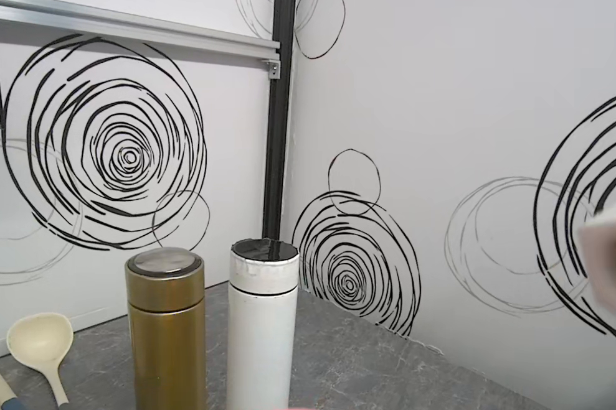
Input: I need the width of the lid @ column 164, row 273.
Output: 2.4 in.
